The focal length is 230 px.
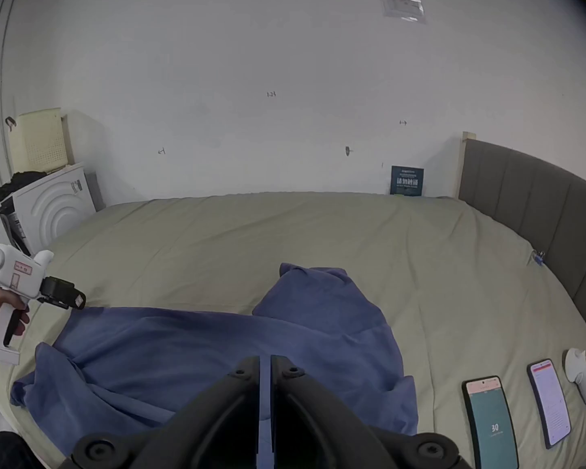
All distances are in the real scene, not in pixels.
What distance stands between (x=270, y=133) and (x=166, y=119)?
0.57 m

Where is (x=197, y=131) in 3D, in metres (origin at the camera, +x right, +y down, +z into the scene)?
(-0.468, -0.542, 1.038)

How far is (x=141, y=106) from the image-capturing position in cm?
97.7

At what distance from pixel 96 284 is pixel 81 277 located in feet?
0.34

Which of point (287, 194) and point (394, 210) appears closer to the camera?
point (394, 210)

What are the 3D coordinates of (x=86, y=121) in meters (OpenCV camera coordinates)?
(-1.328, -0.826, 0.995)

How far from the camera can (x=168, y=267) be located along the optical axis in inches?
19.27

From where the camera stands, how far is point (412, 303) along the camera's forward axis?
1.223 feet

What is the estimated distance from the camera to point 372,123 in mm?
967

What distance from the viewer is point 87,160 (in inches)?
44.13

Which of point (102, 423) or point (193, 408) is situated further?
point (102, 423)

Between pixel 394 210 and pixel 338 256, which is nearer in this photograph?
pixel 338 256

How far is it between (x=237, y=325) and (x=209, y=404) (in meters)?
0.24

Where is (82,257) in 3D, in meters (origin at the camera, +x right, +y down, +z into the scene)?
(-0.714, 0.055, 0.556)

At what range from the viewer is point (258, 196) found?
0.99 metres

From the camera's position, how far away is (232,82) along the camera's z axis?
92.8 cm

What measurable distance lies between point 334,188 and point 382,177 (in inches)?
9.86

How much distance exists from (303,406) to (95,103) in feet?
5.83

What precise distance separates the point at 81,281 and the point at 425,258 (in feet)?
2.95

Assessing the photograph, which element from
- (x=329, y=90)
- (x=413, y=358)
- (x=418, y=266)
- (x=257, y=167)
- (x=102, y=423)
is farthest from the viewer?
(x=257, y=167)

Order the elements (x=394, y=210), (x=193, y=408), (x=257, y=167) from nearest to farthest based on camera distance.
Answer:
1. (x=193, y=408)
2. (x=394, y=210)
3. (x=257, y=167)

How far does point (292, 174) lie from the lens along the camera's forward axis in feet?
3.62

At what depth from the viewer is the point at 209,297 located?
0.40 m
